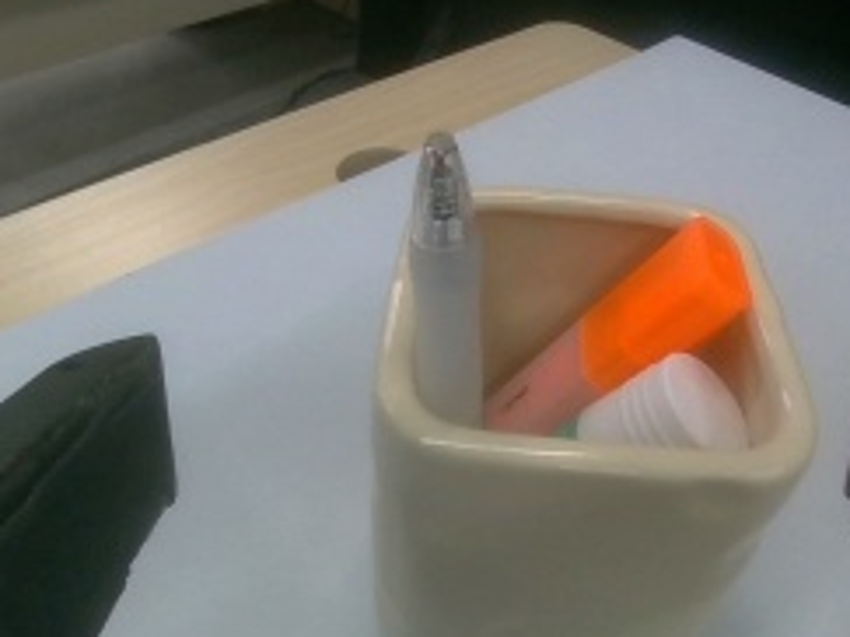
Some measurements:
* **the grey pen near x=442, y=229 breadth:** 1 centimeter.
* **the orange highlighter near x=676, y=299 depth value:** 16 centimeters.
